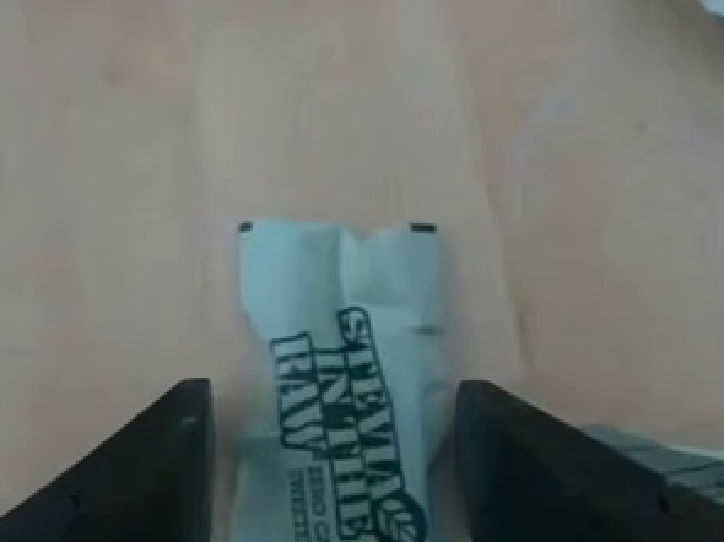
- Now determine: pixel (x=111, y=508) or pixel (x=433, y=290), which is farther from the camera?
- Pixel (x=433, y=290)
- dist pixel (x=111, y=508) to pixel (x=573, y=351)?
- 2.8 in
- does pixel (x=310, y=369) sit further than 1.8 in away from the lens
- Yes
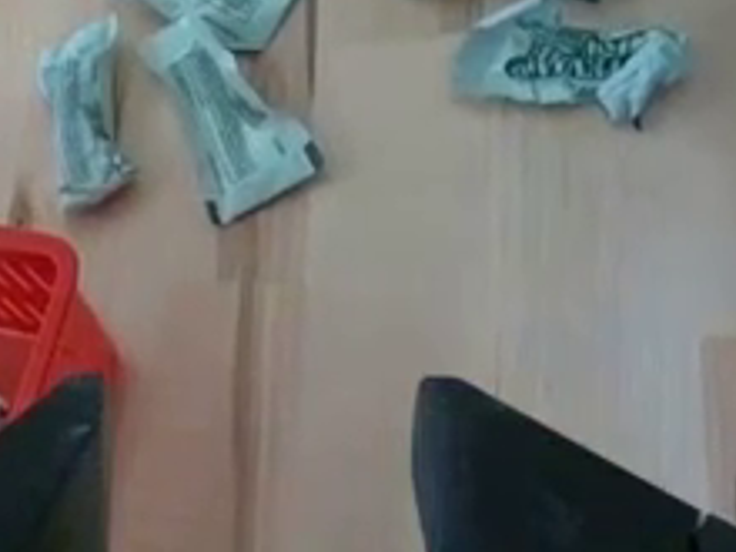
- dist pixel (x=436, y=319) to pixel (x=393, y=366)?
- 0.6 in
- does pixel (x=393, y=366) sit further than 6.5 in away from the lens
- Yes
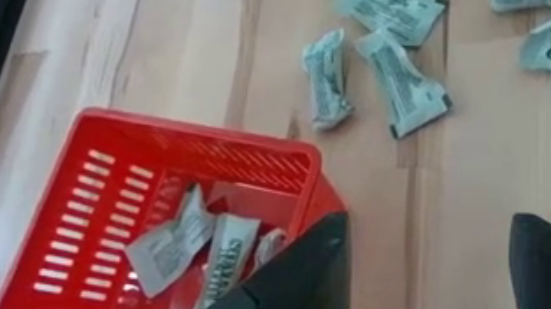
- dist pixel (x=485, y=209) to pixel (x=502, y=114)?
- 1.8 in
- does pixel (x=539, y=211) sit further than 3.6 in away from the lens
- Yes
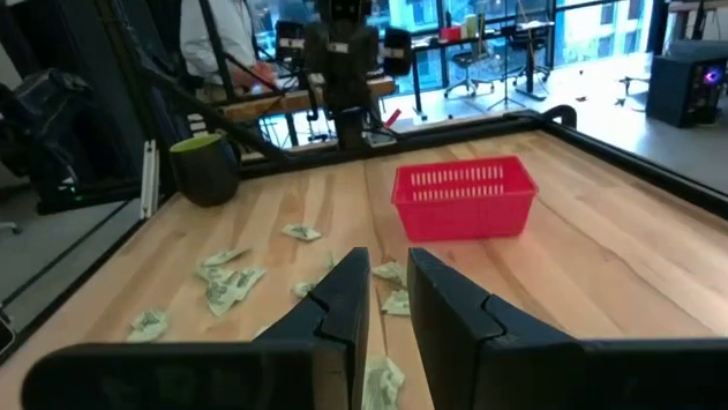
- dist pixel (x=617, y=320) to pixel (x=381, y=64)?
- 15.9 in
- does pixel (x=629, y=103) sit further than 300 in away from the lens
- No
